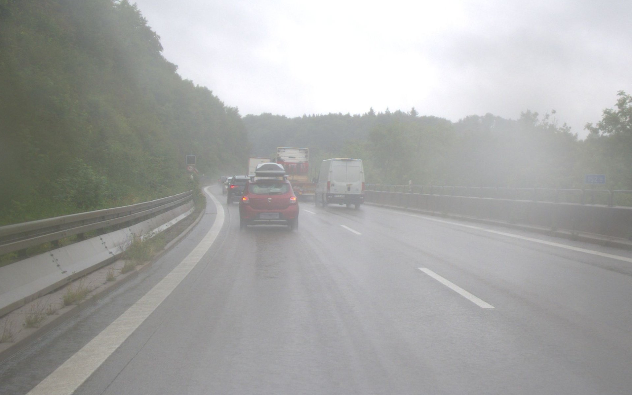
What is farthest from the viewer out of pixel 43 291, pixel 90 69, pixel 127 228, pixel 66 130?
pixel 90 69

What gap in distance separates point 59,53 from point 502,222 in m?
22.7

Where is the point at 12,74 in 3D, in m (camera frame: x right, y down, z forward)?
(-9.71, -3.89, 36.18)

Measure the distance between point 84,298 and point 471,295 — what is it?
5.01 meters

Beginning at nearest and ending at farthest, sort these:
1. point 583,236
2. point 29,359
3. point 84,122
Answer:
1. point 29,359
2. point 583,236
3. point 84,122

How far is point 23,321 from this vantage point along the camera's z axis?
36.3ft

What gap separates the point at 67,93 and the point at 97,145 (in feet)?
10.2

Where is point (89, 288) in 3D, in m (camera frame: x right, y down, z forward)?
(-2.65, 1.05, 13.27)

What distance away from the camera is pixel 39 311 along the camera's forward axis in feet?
35.6

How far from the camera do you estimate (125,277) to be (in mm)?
16039

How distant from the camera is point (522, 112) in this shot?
30558mm

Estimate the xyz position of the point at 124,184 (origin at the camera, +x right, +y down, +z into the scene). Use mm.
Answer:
(-5870, -386, 34761)

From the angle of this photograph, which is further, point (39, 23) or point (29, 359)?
point (39, 23)

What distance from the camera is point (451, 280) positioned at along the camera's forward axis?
17.1 metres

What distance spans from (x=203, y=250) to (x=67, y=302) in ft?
36.2

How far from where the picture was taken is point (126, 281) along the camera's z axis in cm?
1569

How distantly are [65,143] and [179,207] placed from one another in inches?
162

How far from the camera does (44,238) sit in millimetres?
14586

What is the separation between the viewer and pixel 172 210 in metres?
31.4

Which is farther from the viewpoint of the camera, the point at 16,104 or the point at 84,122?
the point at 84,122

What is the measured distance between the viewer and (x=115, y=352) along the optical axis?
32.8ft

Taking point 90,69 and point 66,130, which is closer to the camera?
point 66,130

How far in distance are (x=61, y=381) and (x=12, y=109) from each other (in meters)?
25.5
